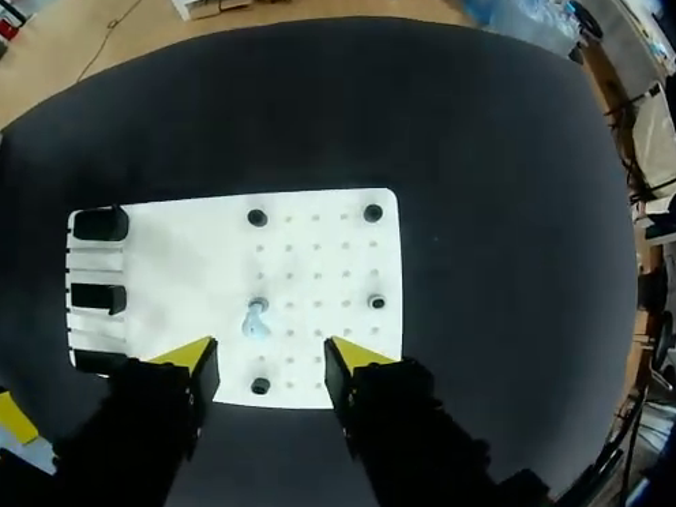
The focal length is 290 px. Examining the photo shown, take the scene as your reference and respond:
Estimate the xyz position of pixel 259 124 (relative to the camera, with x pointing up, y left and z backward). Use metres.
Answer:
(0.103, 0.060, -0.207)

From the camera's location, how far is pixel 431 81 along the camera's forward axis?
21.8 cm

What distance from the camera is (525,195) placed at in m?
0.21

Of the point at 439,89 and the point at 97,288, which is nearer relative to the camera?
the point at 97,288

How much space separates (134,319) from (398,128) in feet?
0.86

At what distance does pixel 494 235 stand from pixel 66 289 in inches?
15.52

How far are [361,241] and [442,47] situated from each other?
0.723 ft

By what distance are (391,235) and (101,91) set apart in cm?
34.2

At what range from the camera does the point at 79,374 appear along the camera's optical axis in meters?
0.18

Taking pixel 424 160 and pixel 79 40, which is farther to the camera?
pixel 79 40

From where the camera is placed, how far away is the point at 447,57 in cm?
22.2

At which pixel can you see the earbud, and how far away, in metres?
(256, 318), 0.171 metres

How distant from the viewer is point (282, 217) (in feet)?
0.65

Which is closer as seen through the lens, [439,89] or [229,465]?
[229,465]

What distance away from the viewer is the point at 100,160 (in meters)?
0.20

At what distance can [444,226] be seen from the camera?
0.682 ft

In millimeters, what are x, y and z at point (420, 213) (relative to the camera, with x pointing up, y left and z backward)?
(29, -62, -208)

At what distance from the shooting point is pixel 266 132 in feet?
0.68
